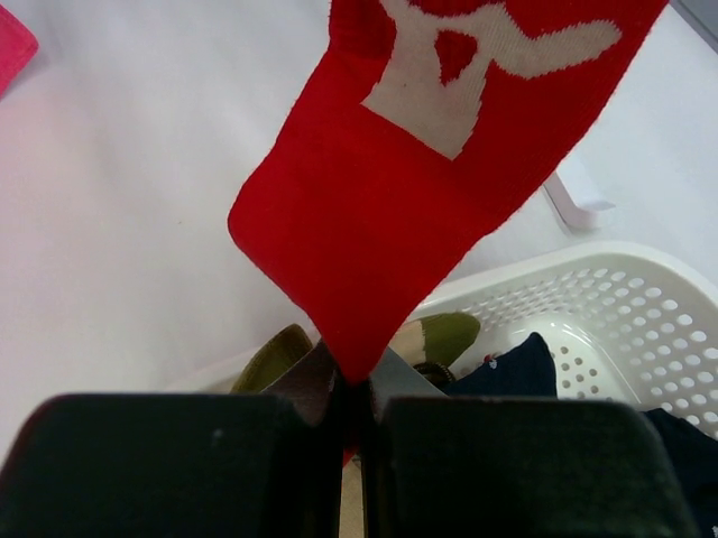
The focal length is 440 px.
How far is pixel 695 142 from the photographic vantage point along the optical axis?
1.394 feet

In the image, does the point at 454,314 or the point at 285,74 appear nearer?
the point at 454,314

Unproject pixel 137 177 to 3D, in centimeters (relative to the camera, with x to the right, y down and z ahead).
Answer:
(-16.9, -7.1, 33.3)

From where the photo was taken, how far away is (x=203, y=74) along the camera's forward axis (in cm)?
38.3

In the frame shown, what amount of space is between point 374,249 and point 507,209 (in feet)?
0.093

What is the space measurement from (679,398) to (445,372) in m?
0.171

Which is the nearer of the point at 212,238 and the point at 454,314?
the point at 454,314

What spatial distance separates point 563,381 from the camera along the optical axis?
0.995 ft

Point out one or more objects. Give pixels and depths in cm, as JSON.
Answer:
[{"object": "red sock", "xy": [416, 189], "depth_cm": 9.2}, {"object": "basket", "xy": [583, 303], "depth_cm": 29.9}]

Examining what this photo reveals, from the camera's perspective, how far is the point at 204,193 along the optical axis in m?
0.334

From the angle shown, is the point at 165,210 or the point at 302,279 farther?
the point at 165,210

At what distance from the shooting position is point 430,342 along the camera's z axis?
0.241 metres

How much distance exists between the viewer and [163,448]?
0.105 feet

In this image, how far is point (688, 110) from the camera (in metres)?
0.443

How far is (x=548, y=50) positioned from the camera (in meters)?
0.068

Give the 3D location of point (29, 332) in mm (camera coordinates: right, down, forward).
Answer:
(-210, 39, 277)

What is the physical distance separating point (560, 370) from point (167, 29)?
1.446 ft
